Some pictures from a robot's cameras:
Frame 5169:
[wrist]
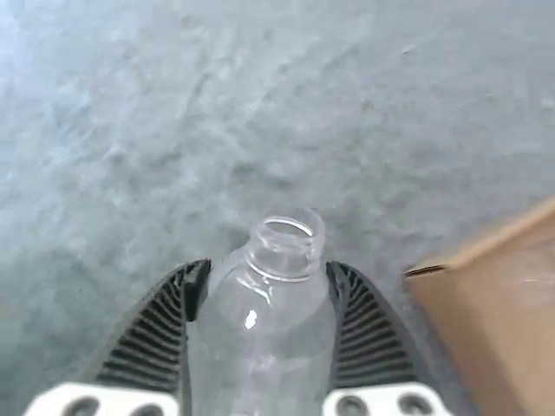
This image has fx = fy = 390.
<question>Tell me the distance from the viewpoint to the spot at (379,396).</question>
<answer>3.0 in</answer>
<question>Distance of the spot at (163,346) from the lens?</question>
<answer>3.6 in</answer>
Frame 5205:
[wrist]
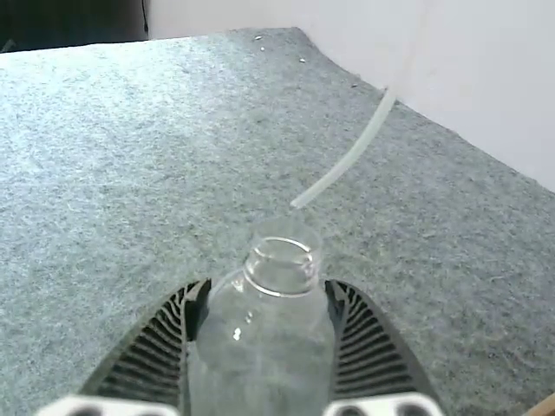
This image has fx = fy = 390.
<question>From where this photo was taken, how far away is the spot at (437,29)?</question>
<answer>17.0 in</answer>
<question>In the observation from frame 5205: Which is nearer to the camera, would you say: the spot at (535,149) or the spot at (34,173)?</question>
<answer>The spot at (34,173)</answer>
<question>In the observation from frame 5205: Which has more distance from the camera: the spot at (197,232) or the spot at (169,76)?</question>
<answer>The spot at (169,76)</answer>
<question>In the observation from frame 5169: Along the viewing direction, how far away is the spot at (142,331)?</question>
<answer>3.7 in</answer>
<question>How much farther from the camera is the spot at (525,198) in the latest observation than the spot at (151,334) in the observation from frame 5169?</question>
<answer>10.5 in</answer>
